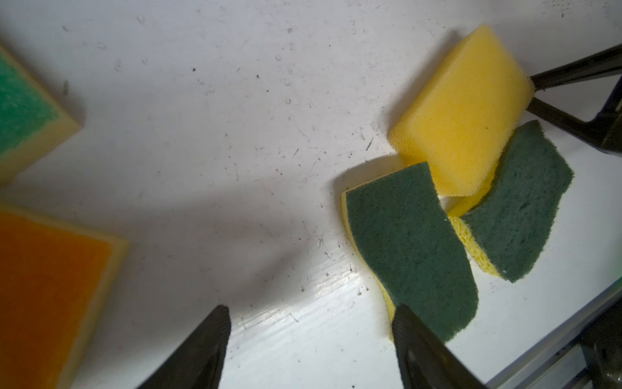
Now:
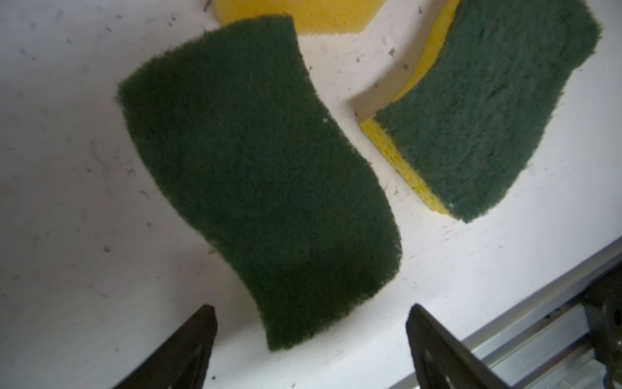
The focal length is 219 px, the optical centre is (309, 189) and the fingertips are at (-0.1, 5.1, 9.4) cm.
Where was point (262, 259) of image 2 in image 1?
[414, 297]
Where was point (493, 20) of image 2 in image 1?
[519, 168]
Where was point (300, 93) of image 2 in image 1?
[435, 205]
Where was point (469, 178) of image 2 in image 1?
[512, 254]
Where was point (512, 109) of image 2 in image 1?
[533, 216]
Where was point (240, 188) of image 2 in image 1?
[407, 254]
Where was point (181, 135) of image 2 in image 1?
[381, 223]
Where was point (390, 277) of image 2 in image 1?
[473, 316]
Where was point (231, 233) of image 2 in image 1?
[400, 279]
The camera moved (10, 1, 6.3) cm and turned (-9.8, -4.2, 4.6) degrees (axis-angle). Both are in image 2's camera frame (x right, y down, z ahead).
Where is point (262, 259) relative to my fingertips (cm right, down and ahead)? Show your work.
In image 1: (414, 297)
Lens distortion: small
Without the rotation = (414, 297) rotated by (9.8, 4.2, -4.6) degrees = (434, 248)
Shift in x = 434 − 262 = 172 px
Pixels from centre = 434 − 309 = 125 px
Depth = (focal length × move right − pixels from centre × move ahead) / shift = (219 × 10 − 125 × 6.3) / 172 = (2190 − 787.5) / 172 = 1402.5 / 172 = 8.2 cm
Right of the camera ≈ -1.7 cm
Down from the camera ≈ 2.4 cm
Offset = (right, down, depth) − fingertips = (-1.7, 2.4, 8.2) − (-0.1, 5.1, 9.4) = (-1.6, -2.7, -1.2) cm
Would the fingertips close on that exact spot? no
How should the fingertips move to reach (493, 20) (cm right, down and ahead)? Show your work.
In image 1: (519, 168)
Lens distortion: small, but non-square pixels can throw off triangulation
Depth by eye ≈ 9.4 cm
Right of the camera ≈ 7.9 cm
Down from the camera ≈ -6.8 cm
Offset = (right, down, depth) − fingertips = (7.9, -6.8, 9.4) − (-0.1, 5.1, 9.4) = (8.0, -11.9, 0.0) cm
Would the fingertips close on that exact spot? no
